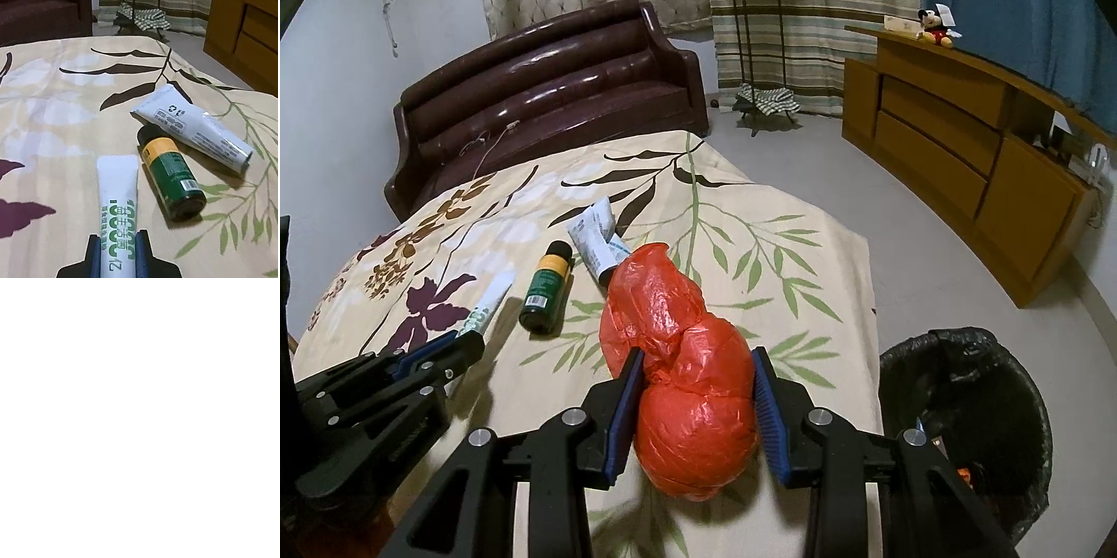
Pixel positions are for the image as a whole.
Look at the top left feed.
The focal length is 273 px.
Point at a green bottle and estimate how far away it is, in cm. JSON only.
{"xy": [171, 179], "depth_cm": 15.1}
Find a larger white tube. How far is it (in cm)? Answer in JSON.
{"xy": [191, 127], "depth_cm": 18.2}
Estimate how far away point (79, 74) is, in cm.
29.3
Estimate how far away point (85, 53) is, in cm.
33.6
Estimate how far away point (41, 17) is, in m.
1.39
